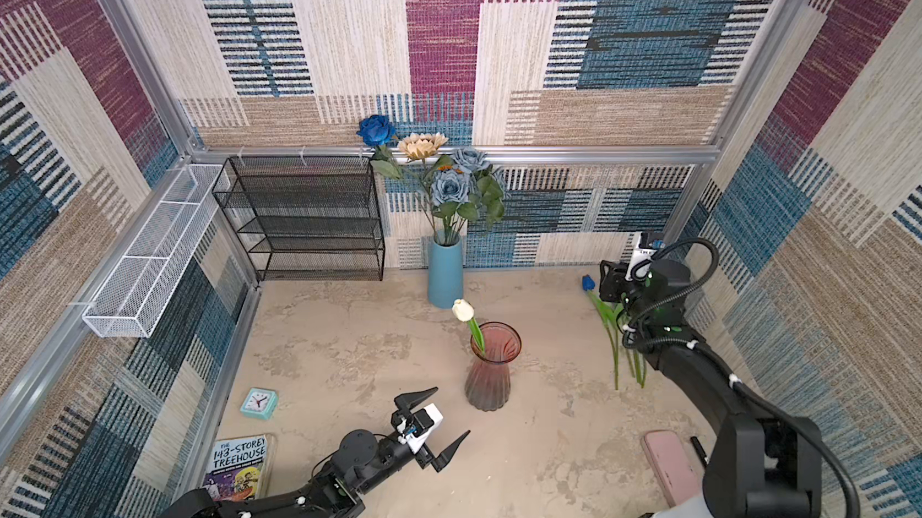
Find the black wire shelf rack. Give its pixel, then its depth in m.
(298, 218), 1.129 m
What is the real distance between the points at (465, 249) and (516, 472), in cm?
64.4
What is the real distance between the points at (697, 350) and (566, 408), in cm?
40.1
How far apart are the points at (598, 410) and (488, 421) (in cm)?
25.8
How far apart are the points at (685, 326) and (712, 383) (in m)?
0.15
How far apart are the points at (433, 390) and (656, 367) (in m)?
0.37
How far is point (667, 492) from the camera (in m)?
0.82
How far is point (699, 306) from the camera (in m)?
1.08
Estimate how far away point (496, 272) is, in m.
1.27
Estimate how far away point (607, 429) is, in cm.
93.3
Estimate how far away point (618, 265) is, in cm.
80.5
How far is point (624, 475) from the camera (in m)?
0.86
